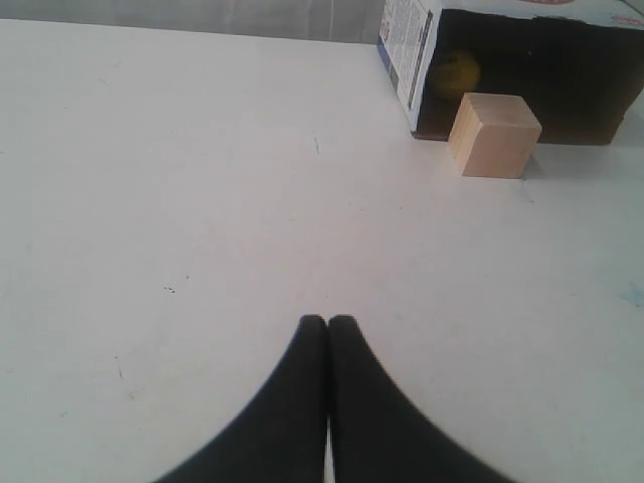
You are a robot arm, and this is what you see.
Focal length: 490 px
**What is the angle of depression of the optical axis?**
42°.

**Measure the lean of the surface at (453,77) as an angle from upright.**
0°.

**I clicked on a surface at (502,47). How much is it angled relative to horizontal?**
89°.

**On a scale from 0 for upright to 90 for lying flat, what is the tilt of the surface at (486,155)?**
8°.

